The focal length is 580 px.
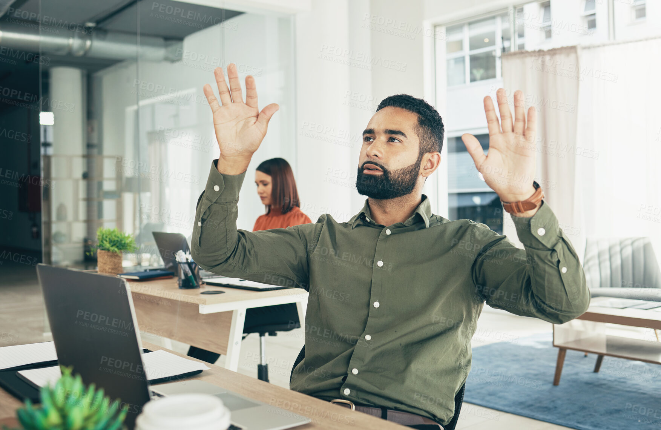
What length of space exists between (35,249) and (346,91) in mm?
8289

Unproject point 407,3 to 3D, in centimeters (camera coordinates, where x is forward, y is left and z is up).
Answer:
(566, -75, 207)

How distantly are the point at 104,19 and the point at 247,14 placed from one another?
1.40 meters

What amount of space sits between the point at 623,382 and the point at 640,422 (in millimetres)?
746

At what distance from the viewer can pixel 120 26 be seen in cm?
501

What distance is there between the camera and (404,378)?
1.36 metres

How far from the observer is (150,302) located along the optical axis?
3.25 m

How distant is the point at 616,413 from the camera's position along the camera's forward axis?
9.85 ft

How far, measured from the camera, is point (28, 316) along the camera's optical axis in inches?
221

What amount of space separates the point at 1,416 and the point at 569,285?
43.5 inches

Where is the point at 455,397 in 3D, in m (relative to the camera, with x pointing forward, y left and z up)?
(1.42, -0.31, -0.45)

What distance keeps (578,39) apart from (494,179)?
4.54m

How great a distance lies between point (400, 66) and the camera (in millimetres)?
5773

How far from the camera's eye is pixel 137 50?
5051 mm

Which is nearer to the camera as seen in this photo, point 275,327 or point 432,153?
point 432,153

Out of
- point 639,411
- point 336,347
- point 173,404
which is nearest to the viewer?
point 173,404

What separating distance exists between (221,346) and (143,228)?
8.72 feet

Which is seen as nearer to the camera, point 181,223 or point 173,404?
point 173,404

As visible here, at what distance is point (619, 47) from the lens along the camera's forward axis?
482 centimetres

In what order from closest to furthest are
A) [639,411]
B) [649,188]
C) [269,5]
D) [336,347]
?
[336,347] < [639,411] < [649,188] < [269,5]

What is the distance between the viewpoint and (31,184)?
938 cm

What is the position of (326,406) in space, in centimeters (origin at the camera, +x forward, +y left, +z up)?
(104, 1, -34)

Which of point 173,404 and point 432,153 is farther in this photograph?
point 432,153
